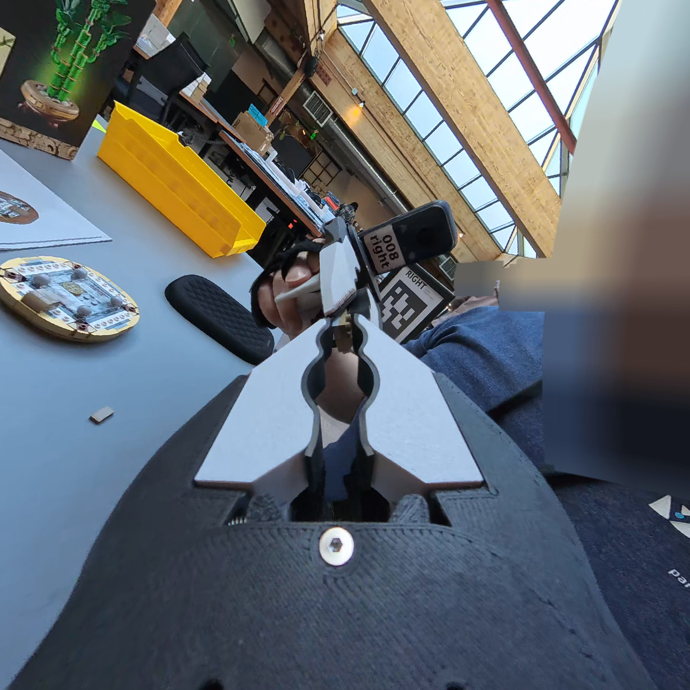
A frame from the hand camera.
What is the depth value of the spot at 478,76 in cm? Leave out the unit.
360.1

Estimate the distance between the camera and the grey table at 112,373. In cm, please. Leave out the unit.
27.1

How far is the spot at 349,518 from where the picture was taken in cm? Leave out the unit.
28.6

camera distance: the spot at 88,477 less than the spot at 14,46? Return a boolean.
True

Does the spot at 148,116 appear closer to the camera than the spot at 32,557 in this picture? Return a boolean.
False

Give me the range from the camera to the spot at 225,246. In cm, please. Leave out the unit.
60.5

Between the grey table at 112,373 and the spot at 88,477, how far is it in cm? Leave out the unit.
10.2

